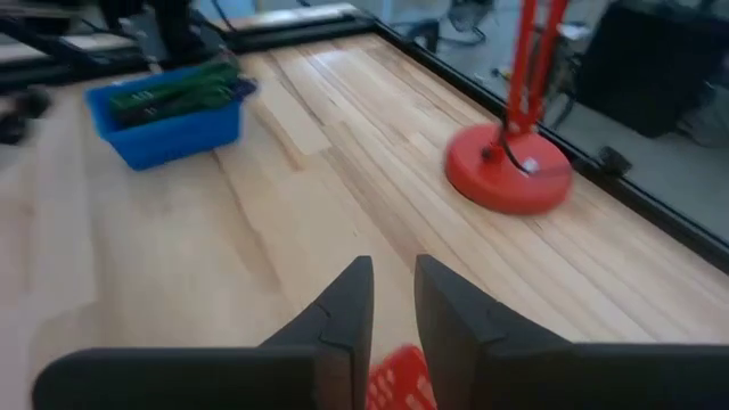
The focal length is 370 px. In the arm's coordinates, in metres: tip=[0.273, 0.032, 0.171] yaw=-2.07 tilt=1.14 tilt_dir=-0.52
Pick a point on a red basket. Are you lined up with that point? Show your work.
Red basket: pixel (399, 385)
Where the gripper would land if lowered vertically: below the picture
Gap right in the picture ≈ 0.019 m
Gap up in the picture ≈ 0.020 m
Picture right, in the arm's axes = (cos(yaw), sin(yaw)) = (cos(-2.07), sin(-2.07)) = (-0.479, -0.878)
Picture up, in the arm's axes = (-sin(yaw), cos(yaw)) = (0.878, -0.479)
Move = gap right × picture right + gap up × picture up = 0.019 × (-0.479, -0.878) + 0.020 × (0.878, -0.479) = (0.008, -0.026) m
Target = tip + move = (0.273, 0.032) + (0.008, -0.026) = (0.281, 0.006) m
Distance to move = √(0.008² + (-0.026)²) = 0.027 m
Lined up (within 0.02 m)? 0.027 ≥ 0.02, so no
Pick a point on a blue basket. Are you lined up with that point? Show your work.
Blue basket: pixel (150, 144)
Where the gripper would land if lowered vertically: below the picture
Gap right in the picture ≈ -0.232 m
Gap up in the picture ≈ 0.262 m
Picture right, in the arm's axes = (cos(yaw), sin(yaw)) = (cos(-2.07), sin(-2.07)) = (-0.479, -0.878)
Picture up, in the arm's axes = (-sin(yaw), cos(yaw)) = (0.878, -0.479)
Move = gap right × picture right + gap up × picture up = -0.232 × (-0.479, -0.878) + 0.262 × (0.878, -0.479) = (0.341, 0.078) m
Target = tip + move = (0.273, 0.032) + (0.341, 0.078) = (0.614, 0.110) m
Distance to move = √(0.341² + 0.078²) = 0.350 m
Lined up (within 0.02 m)? 0.350 ≥ 0.02, so no
